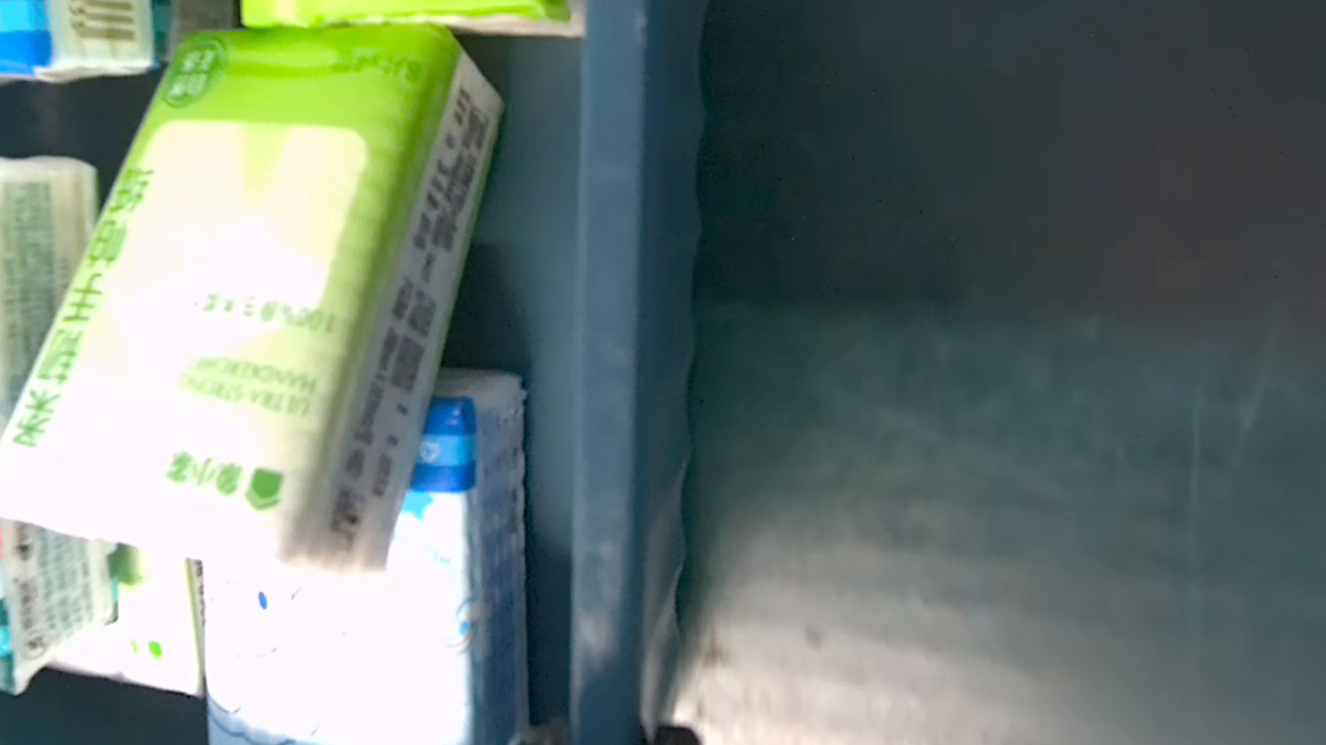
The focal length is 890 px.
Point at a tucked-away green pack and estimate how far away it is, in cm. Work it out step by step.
Pixel: (218, 422)
Edge pixels: (178, 555), (311, 31)
Size in the image = √((311 − 178)² + (555 − 31)²) = 541 px
Actual size ≈ 6.3 cm
Distance = focal length × actual size ÷ size in the image = 890 × 6.3 ÷ 541 = 10.4 cm
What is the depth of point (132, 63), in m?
0.125
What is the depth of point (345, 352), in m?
0.104
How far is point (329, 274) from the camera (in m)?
0.106
